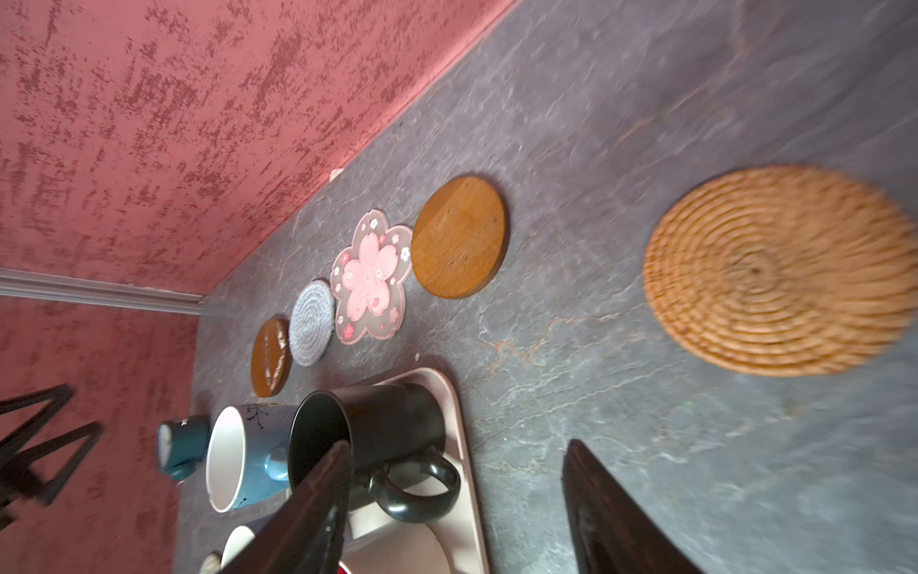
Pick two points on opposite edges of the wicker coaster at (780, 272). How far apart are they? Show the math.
Real span ≈ 10.6 cm
Edge pixels: (780, 165), (780, 377)
Span in pixels = 377 - 165 = 212 px
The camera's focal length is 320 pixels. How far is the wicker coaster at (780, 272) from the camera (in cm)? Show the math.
Depth = focal length * real span / span in pixels = 320 * 10.6 / 212 = 16.0 cm
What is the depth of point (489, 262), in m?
0.274
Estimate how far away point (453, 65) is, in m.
0.363
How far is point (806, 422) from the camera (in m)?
0.158
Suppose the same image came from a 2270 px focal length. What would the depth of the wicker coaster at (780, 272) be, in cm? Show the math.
Depth = focal length * real span / span in pixels = 2270 * 10.6 / 212 = 113.5 cm
